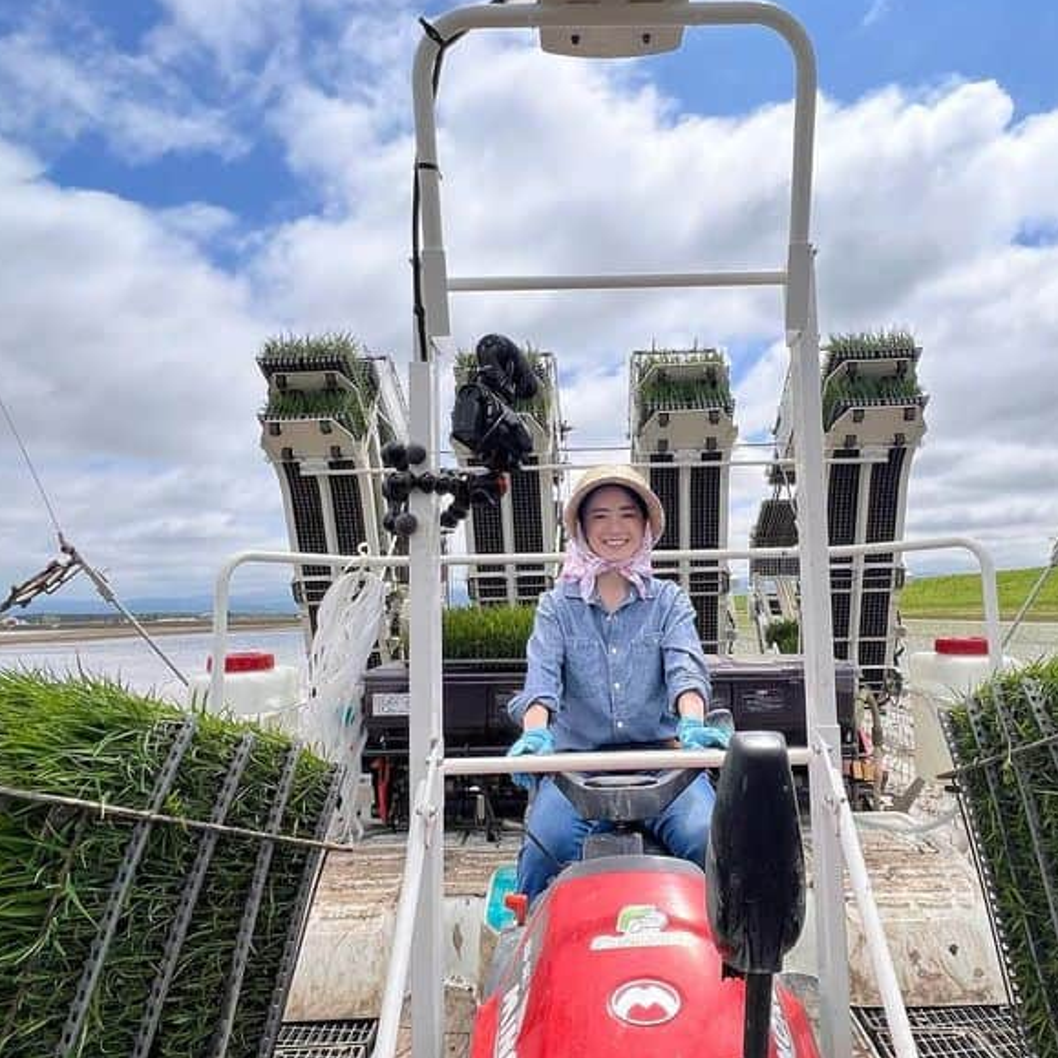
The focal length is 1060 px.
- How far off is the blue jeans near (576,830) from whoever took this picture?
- 2.15 meters
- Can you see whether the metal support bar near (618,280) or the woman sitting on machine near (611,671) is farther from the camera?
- the woman sitting on machine
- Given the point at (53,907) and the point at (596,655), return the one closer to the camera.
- the point at (53,907)
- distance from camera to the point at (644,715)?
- 2.35 meters
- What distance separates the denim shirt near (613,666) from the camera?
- 2.35 meters
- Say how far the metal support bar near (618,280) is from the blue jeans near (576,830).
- 1.09 meters
